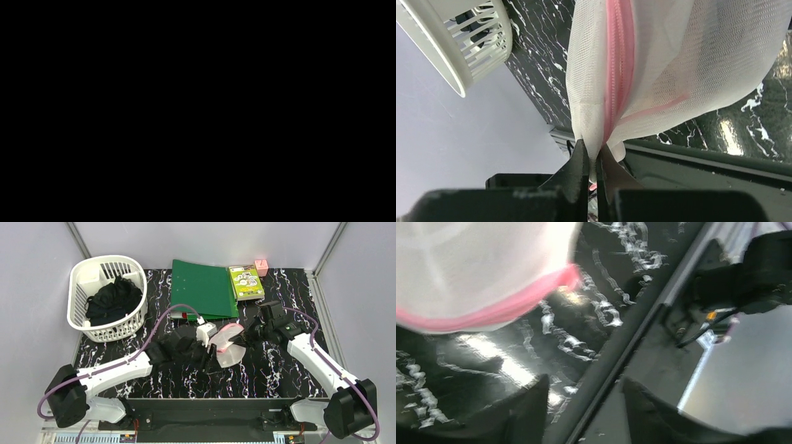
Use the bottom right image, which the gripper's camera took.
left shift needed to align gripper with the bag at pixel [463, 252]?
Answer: Yes
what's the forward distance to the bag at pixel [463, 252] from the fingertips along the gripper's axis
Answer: 1.8 centimeters
